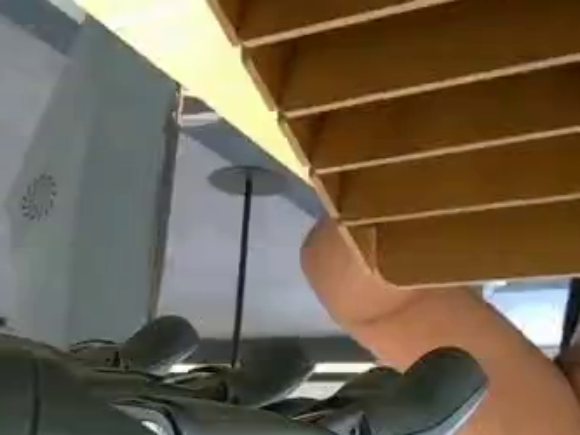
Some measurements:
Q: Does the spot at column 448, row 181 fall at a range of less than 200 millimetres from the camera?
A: No
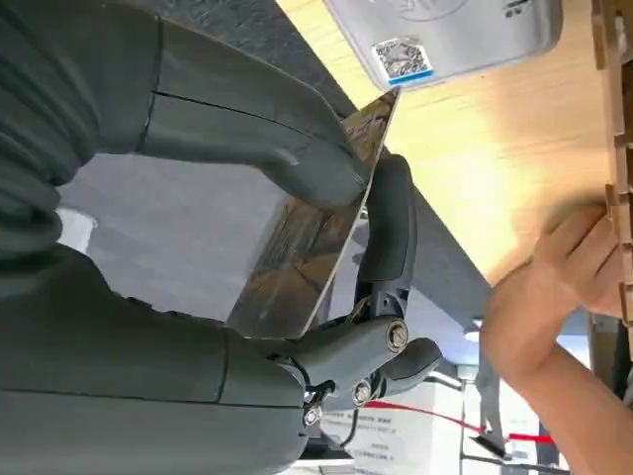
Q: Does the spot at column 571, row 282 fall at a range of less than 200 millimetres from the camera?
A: No
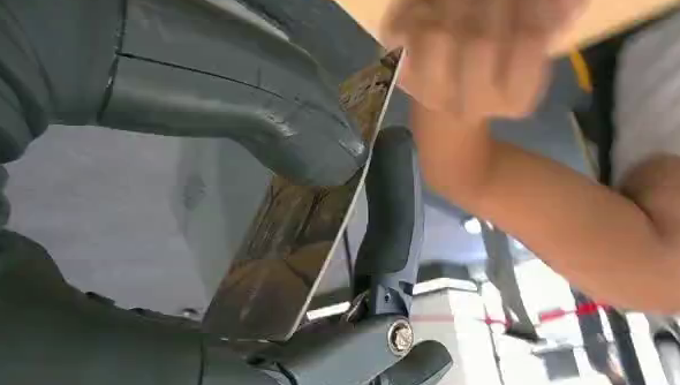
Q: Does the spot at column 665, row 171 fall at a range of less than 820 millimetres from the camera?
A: Yes
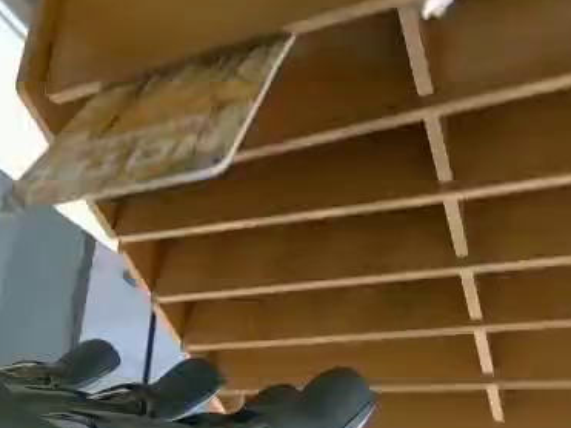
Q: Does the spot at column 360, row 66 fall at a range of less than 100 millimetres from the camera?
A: No
